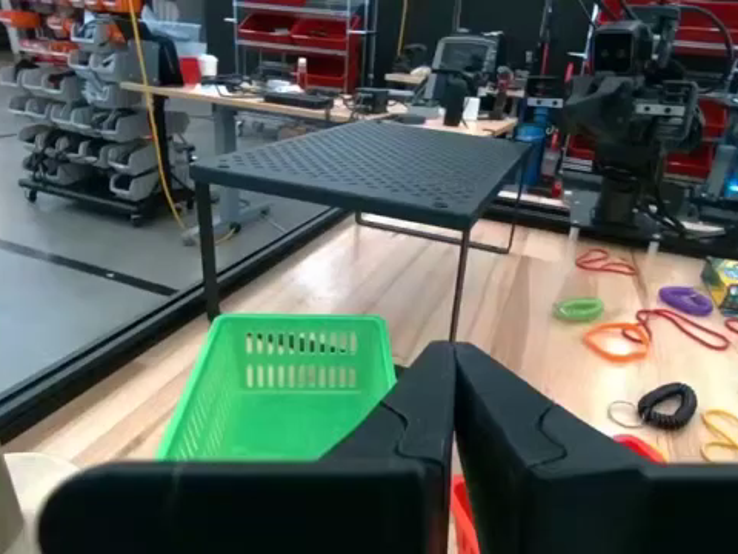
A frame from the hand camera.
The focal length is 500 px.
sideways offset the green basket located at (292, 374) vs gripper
I need to move sideways to line up with the green basket, and the move is 3.6 in left.
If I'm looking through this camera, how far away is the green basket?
The green basket lies at roughly 13.6 in from the camera.
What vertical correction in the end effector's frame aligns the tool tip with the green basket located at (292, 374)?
The up/down move of the end effector in its own frame that lines it up with the green basket located at (292, 374) is 4.9 in down.
